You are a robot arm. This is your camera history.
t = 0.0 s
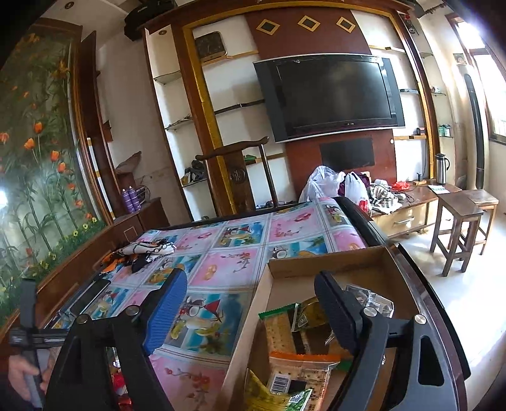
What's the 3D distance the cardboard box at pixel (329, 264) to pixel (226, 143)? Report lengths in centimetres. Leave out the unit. 145.9
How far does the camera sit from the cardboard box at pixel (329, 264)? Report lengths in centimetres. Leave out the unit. 29.4
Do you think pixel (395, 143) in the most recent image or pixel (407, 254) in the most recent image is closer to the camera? pixel (407, 254) in the most recent image
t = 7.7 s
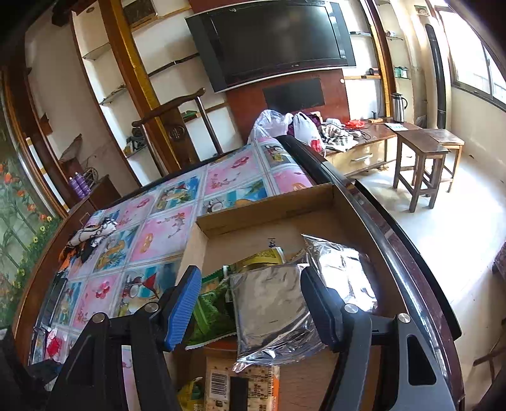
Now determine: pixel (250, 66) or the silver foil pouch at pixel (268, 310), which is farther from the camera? pixel (250, 66)
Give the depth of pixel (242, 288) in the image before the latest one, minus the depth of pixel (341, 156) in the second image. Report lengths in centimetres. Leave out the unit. -94.1
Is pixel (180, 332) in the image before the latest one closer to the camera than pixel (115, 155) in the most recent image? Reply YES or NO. YES
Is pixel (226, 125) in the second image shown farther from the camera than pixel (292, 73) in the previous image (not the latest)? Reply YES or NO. YES
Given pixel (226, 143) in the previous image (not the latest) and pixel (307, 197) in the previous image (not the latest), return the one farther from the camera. pixel (226, 143) in the previous image (not the latest)
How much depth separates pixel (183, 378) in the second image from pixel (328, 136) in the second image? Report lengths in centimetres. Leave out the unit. 114.8
